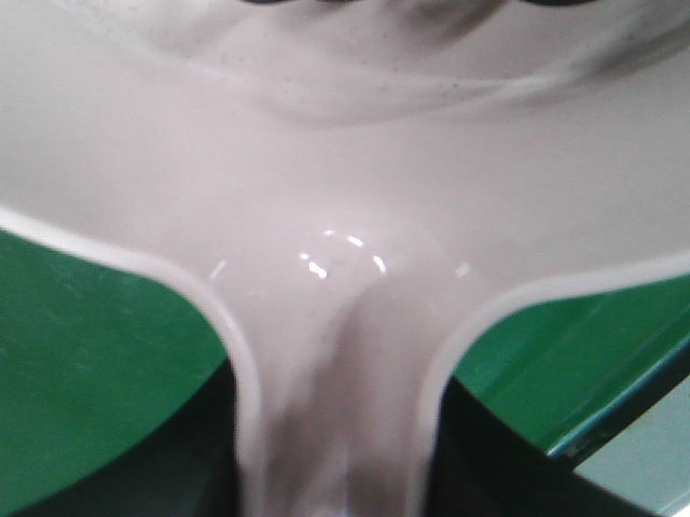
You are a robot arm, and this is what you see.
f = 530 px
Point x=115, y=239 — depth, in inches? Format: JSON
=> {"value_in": 4.9}
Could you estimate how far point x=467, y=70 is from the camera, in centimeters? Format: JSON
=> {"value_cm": 13.8}
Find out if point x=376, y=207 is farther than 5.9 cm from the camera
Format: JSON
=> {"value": true}
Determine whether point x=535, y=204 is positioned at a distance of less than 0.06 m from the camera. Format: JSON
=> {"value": false}
